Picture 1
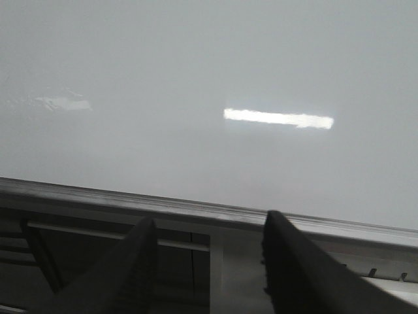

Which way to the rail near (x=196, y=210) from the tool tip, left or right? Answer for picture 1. Hmm, left.
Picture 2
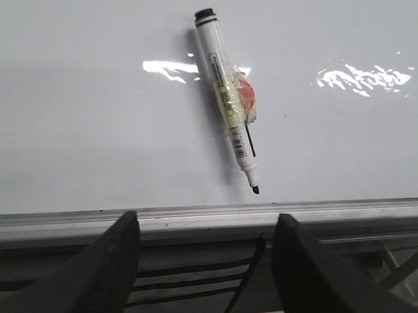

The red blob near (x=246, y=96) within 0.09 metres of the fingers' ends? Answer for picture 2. No
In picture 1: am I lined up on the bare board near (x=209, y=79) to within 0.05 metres Yes
